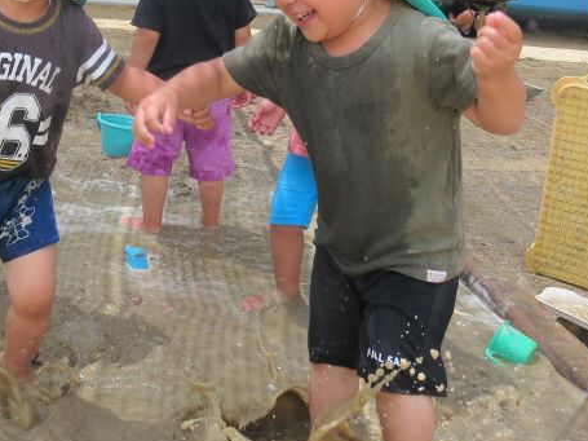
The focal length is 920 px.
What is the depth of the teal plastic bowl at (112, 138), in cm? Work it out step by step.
Opposite edges: (115, 112), (115, 158)
Actual size ≈ 23.5 cm
Apparent size = 158 - 112 = 46 px
Distance = focal length · actual size / apparent size = 920 · 23.5 / 46 = 470.0 cm
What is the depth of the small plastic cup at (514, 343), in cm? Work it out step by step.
Opposite edges: (492, 335), (532, 361)
Actual size ≈ 14.4 cm
Apparent size = √((532 - 492)² + (361 - 335)²) = 48 px
Distance = focal length · actual size / apparent size = 920 · 14.4 / 48 = 276.0 cm
